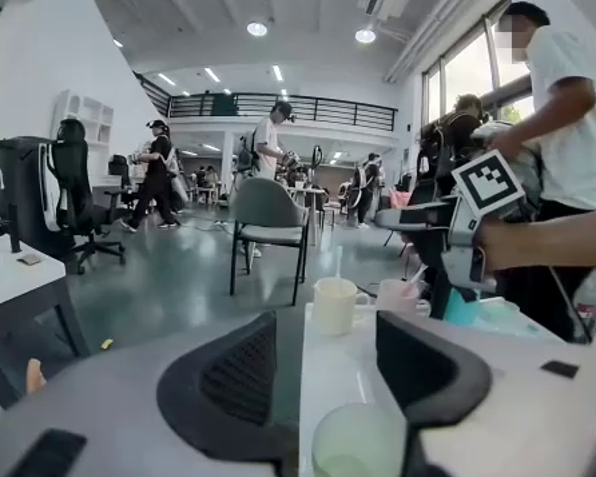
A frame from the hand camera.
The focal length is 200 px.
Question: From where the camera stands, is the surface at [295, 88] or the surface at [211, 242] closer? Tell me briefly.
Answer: the surface at [211, 242]

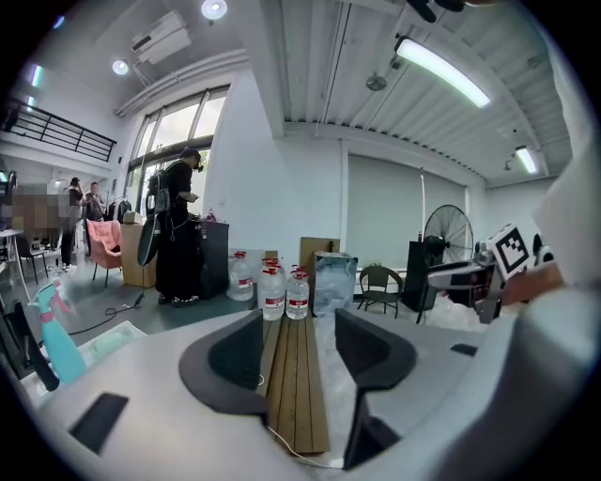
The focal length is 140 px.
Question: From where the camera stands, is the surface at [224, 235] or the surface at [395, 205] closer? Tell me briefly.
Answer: the surface at [224, 235]

